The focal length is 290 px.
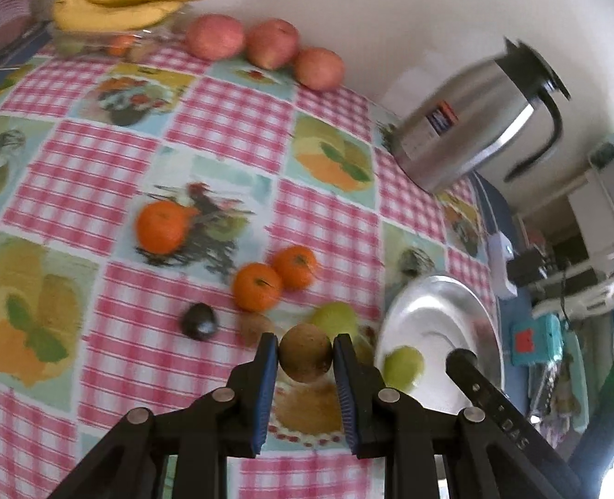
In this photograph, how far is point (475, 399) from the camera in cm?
14.6

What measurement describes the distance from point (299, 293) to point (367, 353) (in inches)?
3.37

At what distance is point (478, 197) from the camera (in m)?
0.490

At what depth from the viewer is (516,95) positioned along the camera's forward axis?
0.821 ft

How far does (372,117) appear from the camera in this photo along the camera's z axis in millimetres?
418

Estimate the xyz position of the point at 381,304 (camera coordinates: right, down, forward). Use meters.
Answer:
(0.076, 0.055, 0.275)

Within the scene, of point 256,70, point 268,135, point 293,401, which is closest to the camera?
point 293,401

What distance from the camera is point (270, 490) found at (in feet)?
0.520

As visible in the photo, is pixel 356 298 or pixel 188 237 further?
pixel 356 298

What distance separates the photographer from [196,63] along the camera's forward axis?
0.297 metres

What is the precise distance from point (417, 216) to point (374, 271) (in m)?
0.124

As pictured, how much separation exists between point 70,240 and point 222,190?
14.1 cm

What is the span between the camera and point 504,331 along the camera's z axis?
378 mm

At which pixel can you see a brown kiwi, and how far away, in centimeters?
[305,357], 10.7 centimeters

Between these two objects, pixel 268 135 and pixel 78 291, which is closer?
pixel 78 291

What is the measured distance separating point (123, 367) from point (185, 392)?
0.048m

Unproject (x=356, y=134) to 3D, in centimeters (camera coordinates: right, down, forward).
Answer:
(6.8, -16.1, 36.9)

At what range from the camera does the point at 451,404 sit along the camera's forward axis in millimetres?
270
